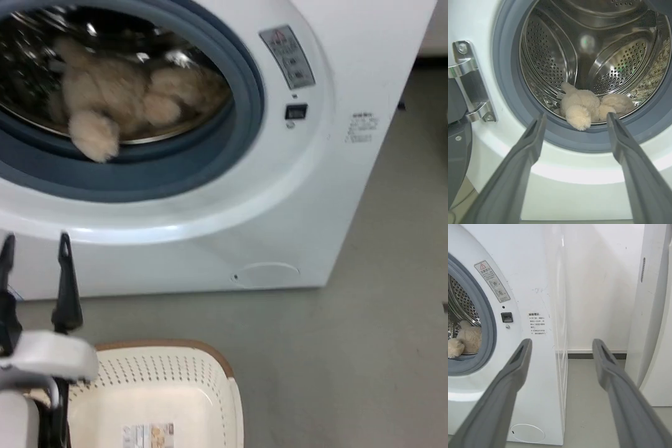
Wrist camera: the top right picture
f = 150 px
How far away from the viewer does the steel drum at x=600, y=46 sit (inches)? 22.0 in
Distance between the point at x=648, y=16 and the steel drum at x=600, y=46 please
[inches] 7.6 in
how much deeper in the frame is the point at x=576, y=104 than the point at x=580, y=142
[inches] 3.4 in
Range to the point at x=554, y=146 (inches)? 13.0 in
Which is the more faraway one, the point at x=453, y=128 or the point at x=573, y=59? The point at x=573, y=59
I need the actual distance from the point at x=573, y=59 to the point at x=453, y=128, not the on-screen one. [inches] 18.0 in
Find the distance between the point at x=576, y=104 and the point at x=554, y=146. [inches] 5.2 in
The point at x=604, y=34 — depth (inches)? 21.0 in
